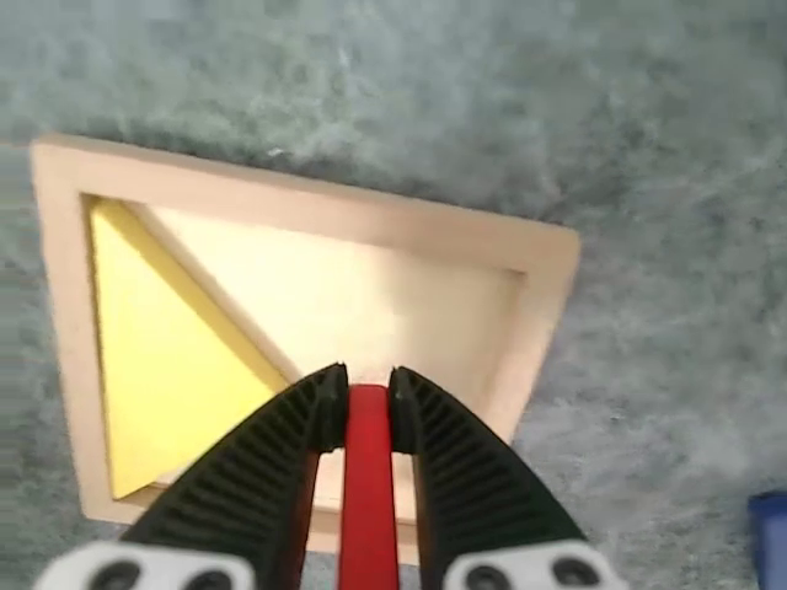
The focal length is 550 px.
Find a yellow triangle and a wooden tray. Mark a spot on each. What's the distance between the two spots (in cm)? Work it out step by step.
Yellow triangle: at (161, 357), depth ≈ 14.4 cm
Wooden tray: at (550, 277), depth ≈ 13.3 cm
Difference in the image plane ≈ 10.0 cm
Depth difference = 14.4 - 13.3 = 1.1 cm
Distance = sqrt(difference in the image plane^2 + depth difference^2) = sqrt(10.0^2 + 1.1^2) = 10.1 cm
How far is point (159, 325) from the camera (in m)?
0.140
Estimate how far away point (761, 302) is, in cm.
14.5
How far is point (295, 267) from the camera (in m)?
0.140
